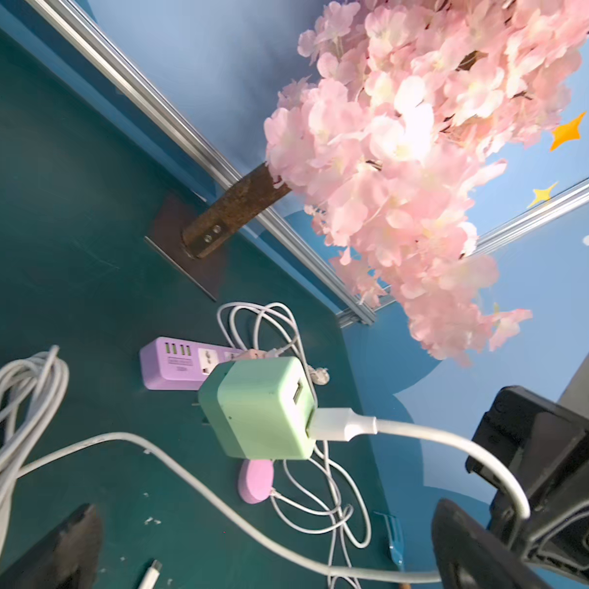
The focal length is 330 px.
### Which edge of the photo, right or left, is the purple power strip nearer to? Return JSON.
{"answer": "left"}

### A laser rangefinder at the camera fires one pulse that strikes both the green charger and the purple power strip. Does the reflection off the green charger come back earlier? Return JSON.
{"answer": "yes"}

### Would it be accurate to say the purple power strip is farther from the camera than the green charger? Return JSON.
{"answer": "yes"}

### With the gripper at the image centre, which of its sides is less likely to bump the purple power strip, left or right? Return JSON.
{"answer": "right"}

